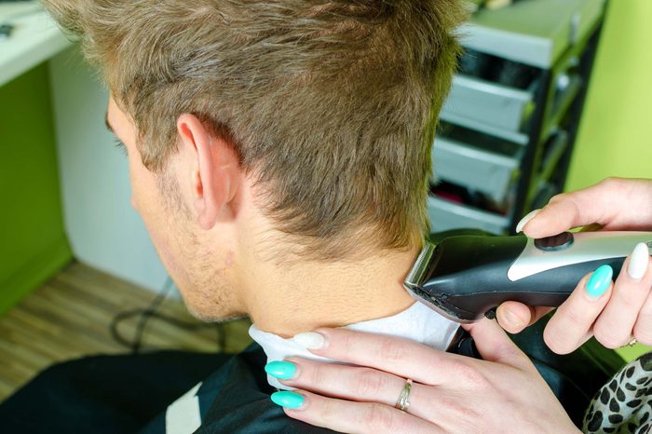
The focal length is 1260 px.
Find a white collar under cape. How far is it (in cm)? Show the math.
Pixel: (392, 325)
Opposite edges: (264, 349), (455, 323)
Size in pixels = √((455 − 264)² + (349 − 323)²) = 193 px
True size ≈ 11.5 cm
Depth = focal length × true size ÷ size in pixels = 1260 × 11.5 ÷ 193 = 75.1 cm
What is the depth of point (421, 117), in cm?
71.2
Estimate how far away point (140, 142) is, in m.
0.726
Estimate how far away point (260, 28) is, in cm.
66.7
